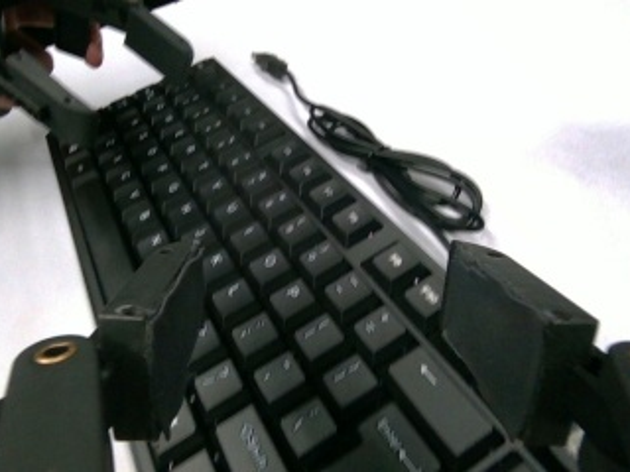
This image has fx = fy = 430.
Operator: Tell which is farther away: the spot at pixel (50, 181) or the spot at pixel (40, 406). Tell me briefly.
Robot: The spot at pixel (50, 181).
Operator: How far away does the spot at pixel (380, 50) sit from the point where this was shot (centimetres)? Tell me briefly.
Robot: Maybe 31.7 cm.
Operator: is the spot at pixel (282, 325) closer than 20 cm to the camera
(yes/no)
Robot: Yes.
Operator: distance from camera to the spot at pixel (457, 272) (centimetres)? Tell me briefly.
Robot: That's 9.6 cm.
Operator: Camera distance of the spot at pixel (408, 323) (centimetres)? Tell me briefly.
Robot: Its depth is about 15.4 cm.
